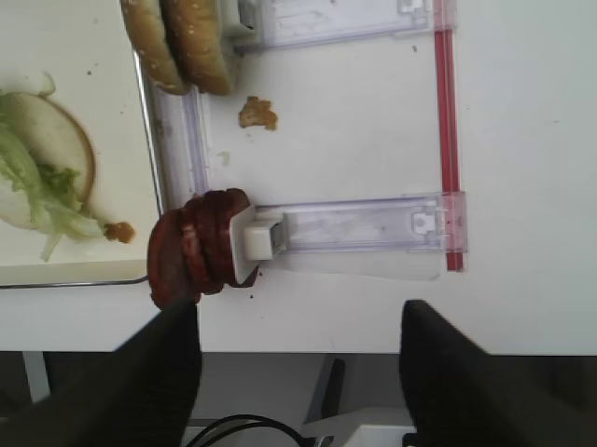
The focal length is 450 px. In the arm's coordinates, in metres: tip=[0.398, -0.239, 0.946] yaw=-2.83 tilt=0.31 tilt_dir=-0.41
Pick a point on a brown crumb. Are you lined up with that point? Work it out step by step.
Brown crumb: pixel (256, 114)
Going straight down, the gripper lands at: (364, 212)
Gap right in the picture ≈ -0.072 m
Gap up in the picture ≈ 0.062 m
Picture right, in the arm's axes = (cos(yaw), sin(yaw)) = (cos(-2.83), sin(-2.83)) = (-0.952, -0.307)
Picture up, in the arm's axes = (-sin(yaw), cos(yaw)) = (0.307, -0.952)
Move = gap right × picture right + gap up × picture up = -0.072 × (-0.952, -0.307) + 0.062 × (0.307, -0.952) = (0.088, -0.037) m
Target = tip + move = (0.398, -0.239) + (0.088, -0.037) = (0.486, -0.276) m
Distance to move = √(0.088² + (-0.037)²) = 0.095 m
Lined up (within 0.02 m)? 0.095 ≥ 0.02, so no
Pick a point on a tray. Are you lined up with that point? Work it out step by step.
Tray: pixel (71, 39)
Going straight down, the gripper lands at: (364, 212)
Gap right in the picture ≈ -0.199 m
Gap up in the picture ≈ 0.110 m
Picture right, in the arm's axes = (cos(yaw), sin(yaw)) = (cos(-2.83), sin(-2.83)) = (-0.952, -0.307)
Picture up, in the arm's axes = (-sin(yaw), cos(yaw)) = (0.307, -0.952)
Move = gap right × picture right + gap up × picture up = -0.199 × (-0.952, -0.307) + 0.110 × (0.307, -0.952) = (0.223, -0.044) m
Target = tip + move = (0.398, -0.239) + (0.223, -0.044) = (0.621, -0.283) m
Distance to move = √(0.223² + (-0.044)²) = 0.227 m
Lined up (within 0.02 m)? 0.227 ≥ 0.02, so no
